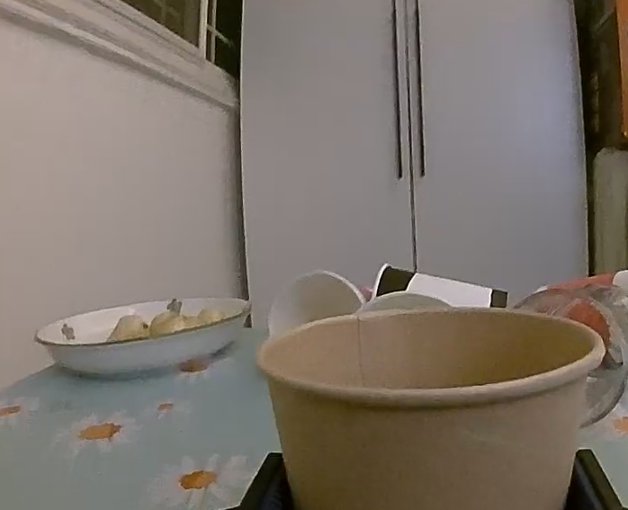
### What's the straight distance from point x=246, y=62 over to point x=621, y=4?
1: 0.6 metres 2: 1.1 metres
2

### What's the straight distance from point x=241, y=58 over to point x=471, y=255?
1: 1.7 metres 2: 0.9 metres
2

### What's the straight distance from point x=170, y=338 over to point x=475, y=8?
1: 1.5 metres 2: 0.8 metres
1

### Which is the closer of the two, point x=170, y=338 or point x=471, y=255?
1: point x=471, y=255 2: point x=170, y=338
2

